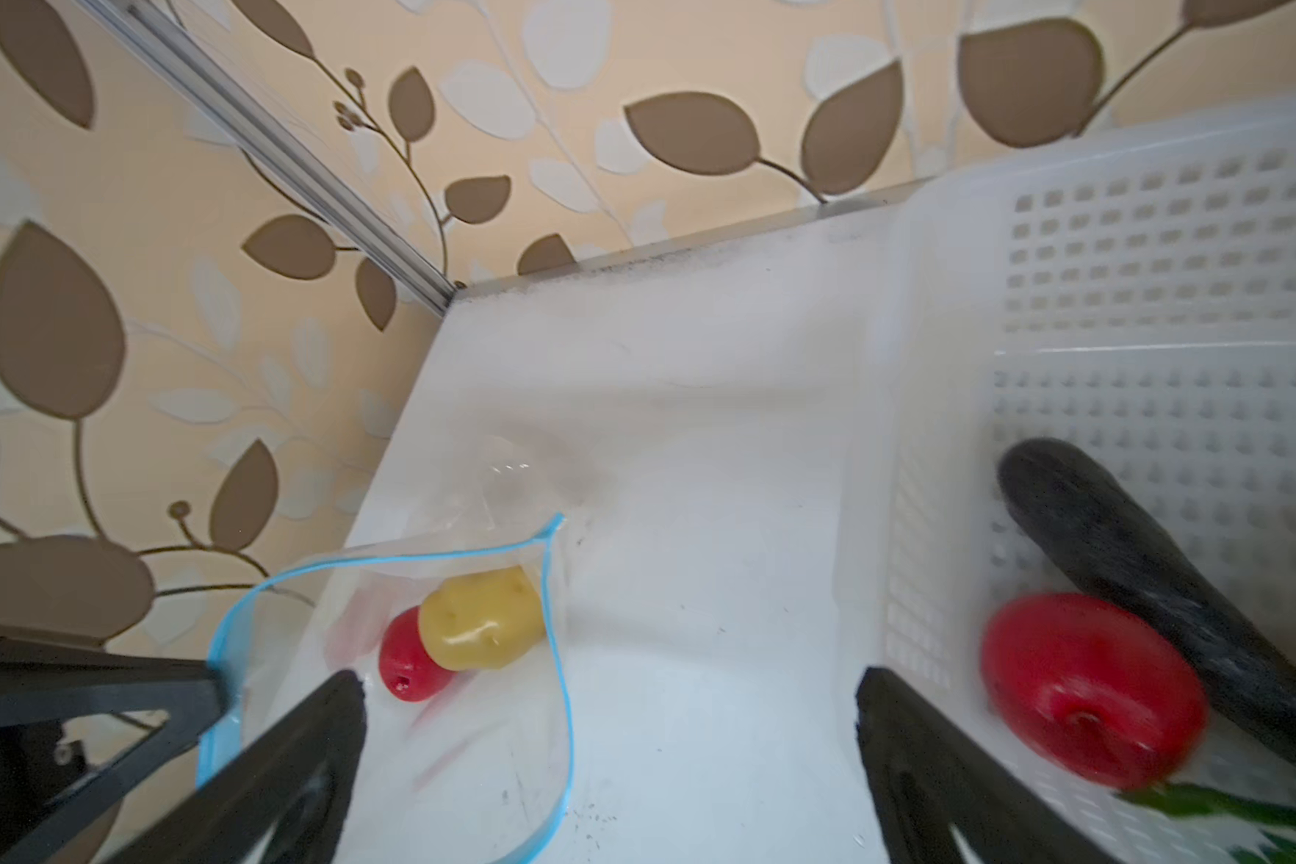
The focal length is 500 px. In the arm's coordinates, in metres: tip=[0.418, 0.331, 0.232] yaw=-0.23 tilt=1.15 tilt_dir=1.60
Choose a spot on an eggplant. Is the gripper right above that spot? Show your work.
Eggplant: at (1116, 552)
Going straight down, the gripper lands at: (823, 754)
Error right in the image ≈ 0.136 m
Error up in the image ≈ 0.058 m
Image right, in the arm's axes = (cos(yaw), sin(yaw)) = (cos(-0.23), sin(-0.23)) = (0.974, -0.228)
Image up, in the arm's axes = (-sin(yaw), cos(yaw)) = (0.228, 0.974)
Move = error right × image right + error up × image up = 0.136 × (0.974, -0.228) + 0.058 × (0.228, 0.974) = (0.146, 0.025) m
New position = tip + move = (0.418, 0.331) + (0.146, 0.025) = (0.564, 0.356) m
Length of the move = √(0.146² + 0.025²) = 0.148 m
Lined up (within 0.02 m)? 0.148 ≥ 0.02, so no
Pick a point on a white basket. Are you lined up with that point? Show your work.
White basket: at (1091, 305)
Going straight down, the gripper lands at: (823, 754)
Error right in the image ≈ 0.181 m
Error up in the image ≈ 0.173 m
Image right, in the arm's axes = (cos(yaw), sin(yaw)) = (cos(-0.23), sin(-0.23)) = (0.974, -0.228)
Image up, in the arm's axes = (-sin(yaw), cos(yaw)) = (0.228, 0.974)
Move = error right × image right + error up × image up = 0.181 × (0.974, -0.228) + 0.173 × (0.228, 0.974) = (0.216, 0.127) m
New position = tip + move = (0.418, 0.331) + (0.216, 0.127) = (0.634, 0.458) m
Length of the move = √(0.216² + 0.127²) = 0.251 m
Lined up (within 0.02 m)? 0.251 ≥ 0.02, so no
